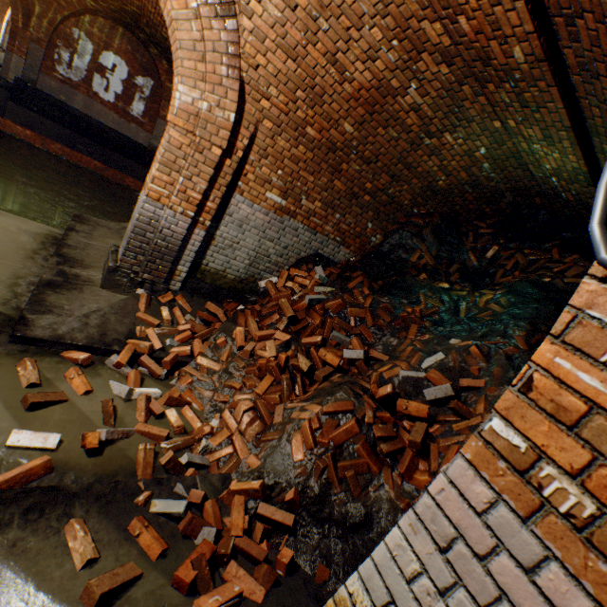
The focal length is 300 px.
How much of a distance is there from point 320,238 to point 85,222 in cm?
476

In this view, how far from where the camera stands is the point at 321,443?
112 inches

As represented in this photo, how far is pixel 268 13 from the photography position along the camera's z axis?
3.27m

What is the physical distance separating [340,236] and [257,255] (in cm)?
167

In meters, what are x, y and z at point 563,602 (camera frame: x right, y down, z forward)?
(0.64, 0.73, 0.74)

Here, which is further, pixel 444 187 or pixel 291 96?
pixel 444 187

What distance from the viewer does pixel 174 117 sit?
3.79 m

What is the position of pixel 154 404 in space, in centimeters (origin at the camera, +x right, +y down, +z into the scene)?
(-162, 110, 330)

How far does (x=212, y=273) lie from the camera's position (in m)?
5.23

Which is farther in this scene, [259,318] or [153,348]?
[259,318]

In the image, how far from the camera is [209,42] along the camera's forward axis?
11.3 ft

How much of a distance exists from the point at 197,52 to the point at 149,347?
3.56 metres

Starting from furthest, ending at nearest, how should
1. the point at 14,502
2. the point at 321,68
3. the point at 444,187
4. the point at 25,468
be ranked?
1. the point at 444,187
2. the point at 321,68
3. the point at 25,468
4. the point at 14,502

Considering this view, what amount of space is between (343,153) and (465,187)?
7.88 feet

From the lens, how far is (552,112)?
3119 mm

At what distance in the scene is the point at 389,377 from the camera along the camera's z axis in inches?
144

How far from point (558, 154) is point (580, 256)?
1.95m

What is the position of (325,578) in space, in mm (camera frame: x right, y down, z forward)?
(169, 2085, 2305)

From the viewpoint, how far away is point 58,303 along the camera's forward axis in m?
3.77

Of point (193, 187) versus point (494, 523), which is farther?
point (193, 187)

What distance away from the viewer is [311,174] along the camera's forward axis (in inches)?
195

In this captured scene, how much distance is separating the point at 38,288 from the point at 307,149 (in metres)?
4.12

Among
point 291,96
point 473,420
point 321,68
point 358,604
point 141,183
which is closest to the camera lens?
point 358,604
